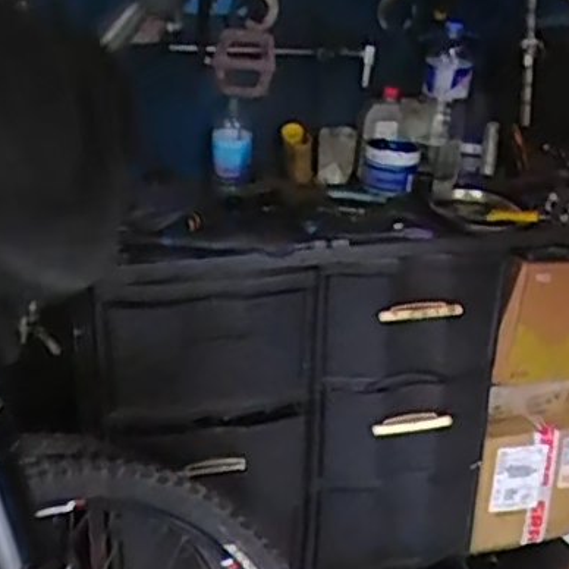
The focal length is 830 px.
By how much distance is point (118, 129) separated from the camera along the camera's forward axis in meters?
0.261

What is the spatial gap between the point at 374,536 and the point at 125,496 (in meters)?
0.501

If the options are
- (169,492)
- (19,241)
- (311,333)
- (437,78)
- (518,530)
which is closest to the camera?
(19,241)

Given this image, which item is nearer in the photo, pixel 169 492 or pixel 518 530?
pixel 169 492

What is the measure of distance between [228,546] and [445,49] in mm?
942

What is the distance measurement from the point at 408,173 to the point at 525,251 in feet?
0.891

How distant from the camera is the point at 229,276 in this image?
47.81 inches

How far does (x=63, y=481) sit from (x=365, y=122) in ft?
2.808

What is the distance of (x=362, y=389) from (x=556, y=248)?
411 mm

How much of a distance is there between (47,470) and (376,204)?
2.323 ft

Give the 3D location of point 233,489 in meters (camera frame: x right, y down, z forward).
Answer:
(-0.081, 0.326, 1.328)

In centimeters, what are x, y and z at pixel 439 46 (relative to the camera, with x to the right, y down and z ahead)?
(28.4, -43.8, 151.4)

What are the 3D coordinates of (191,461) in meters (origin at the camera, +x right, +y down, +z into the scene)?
(-0.145, 0.274, 1.290)

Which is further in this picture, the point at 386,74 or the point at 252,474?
the point at 386,74

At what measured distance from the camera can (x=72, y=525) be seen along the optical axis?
1.155 metres

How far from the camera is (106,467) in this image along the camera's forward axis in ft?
3.807

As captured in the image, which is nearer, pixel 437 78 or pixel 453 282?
pixel 453 282

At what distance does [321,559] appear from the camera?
1439mm

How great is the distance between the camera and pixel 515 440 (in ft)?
5.129

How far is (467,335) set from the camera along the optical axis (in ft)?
4.548

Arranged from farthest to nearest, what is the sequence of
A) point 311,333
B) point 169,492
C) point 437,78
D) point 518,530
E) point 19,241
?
point 518,530
point 437,78
point 311,333
point 169,492
point 19,241

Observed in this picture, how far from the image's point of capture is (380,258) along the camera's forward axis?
129.6 cm

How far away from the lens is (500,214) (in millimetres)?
1427
